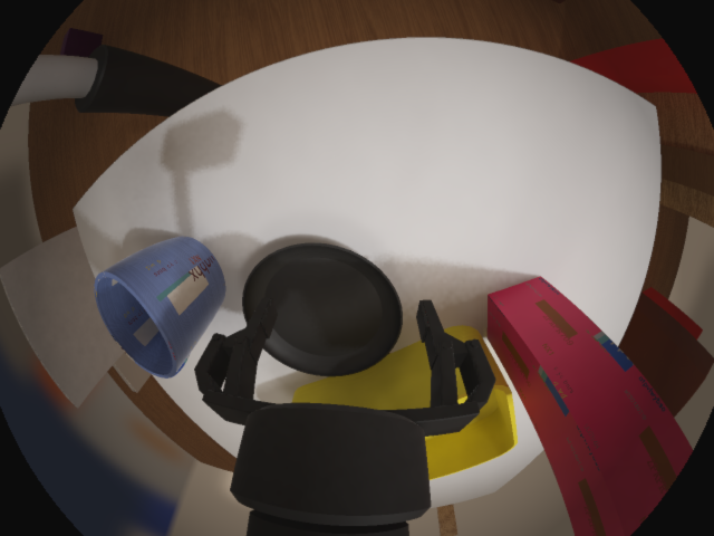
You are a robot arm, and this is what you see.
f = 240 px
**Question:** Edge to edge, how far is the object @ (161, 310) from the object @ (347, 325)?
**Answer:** 2.4 cm

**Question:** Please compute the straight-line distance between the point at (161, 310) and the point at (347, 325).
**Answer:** 15.0 cm

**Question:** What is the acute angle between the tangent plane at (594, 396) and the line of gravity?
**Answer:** 0 deg

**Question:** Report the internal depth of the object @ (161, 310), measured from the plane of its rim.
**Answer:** 8.5 cm

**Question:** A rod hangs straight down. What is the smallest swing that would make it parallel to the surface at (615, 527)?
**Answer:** 0 deg

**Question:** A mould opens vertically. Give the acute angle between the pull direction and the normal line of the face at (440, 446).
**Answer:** 90 deg

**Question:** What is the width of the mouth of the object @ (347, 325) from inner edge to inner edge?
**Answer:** 13.4 cm

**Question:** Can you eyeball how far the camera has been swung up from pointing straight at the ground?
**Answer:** 24 deg

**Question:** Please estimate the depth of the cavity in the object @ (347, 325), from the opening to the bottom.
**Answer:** 1.3 cm

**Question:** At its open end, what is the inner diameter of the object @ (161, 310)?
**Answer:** 8.8 cm

